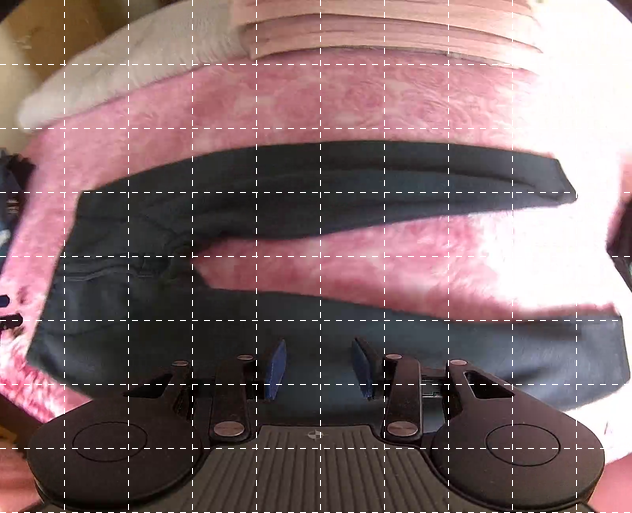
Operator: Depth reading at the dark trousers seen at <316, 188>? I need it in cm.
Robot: 34.9 centimetres.
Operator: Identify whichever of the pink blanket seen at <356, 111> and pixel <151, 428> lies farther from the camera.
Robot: The pink blanket seen at <356, 111>.
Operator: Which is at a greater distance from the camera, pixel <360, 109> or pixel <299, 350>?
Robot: Pixel <360, 109>.
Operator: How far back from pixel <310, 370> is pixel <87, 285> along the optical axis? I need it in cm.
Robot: 7.8 centimetres.
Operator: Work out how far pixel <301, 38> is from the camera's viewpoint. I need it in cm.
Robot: 52.1 centimetres.
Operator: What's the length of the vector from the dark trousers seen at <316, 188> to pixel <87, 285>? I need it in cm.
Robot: 34.9 centimetres.
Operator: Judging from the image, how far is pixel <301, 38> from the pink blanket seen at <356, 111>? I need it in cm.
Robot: 31.6 centimetres.
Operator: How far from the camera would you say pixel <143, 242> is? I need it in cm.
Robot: 33.9 centimetres.
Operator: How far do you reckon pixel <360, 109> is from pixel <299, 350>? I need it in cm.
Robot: 37.2 centimetres.
